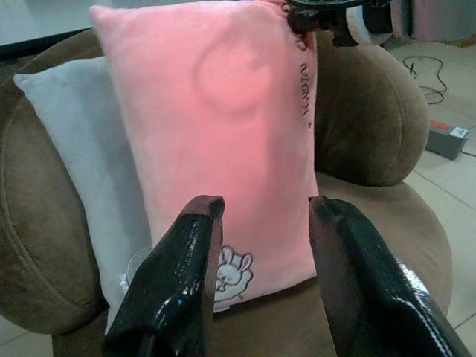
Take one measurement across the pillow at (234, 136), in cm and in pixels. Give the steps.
Real size ≈ 23.1 cm
Endpoints: (136, 163), (313, 116)
Size in pixels = √((313 - 136)² + (163 - 116)²) = 183 px
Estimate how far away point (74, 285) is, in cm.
43.5
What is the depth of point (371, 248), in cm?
6.6
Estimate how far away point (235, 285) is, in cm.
37.7
